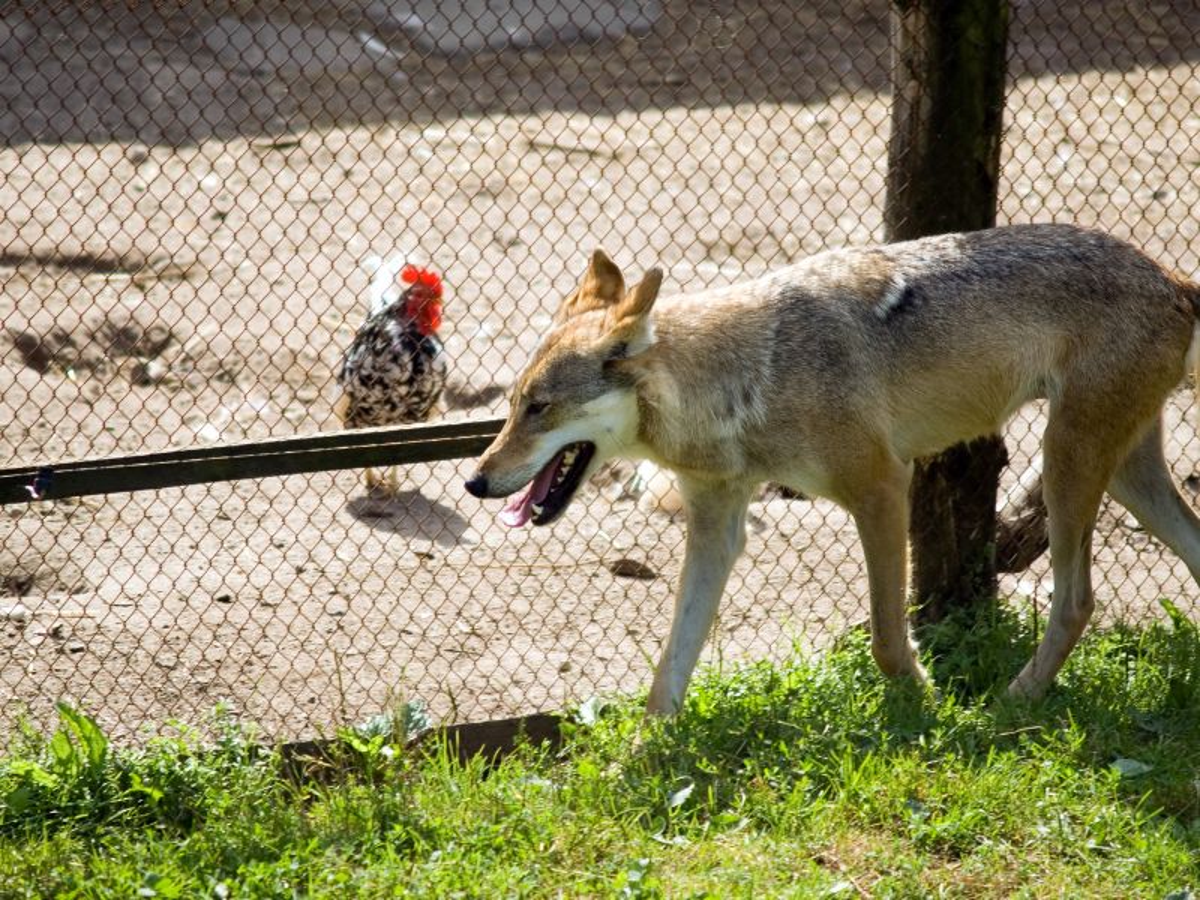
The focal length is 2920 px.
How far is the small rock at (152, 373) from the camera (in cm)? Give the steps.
Edge pixels: (130, 371), (169, 371)
Physical size ~ 21.3 cm
Size in pixels = 169 - 130 = 39 px
Distance = focal length * physical size / size in pixels = 2920 * 21.3 / 39 = 1594.8 cm
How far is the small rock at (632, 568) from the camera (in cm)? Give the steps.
Edge pixels: (607, 566), (657, 574)
Physical size ~ 23.4 cm
Size in pixels = sqrt((657 - 607)**2 + (574 - 566)**2) = 51 px
Distance = focal length * physical size / size in pixels = 2920 * 23.4 / 51 = 1339.8 cm
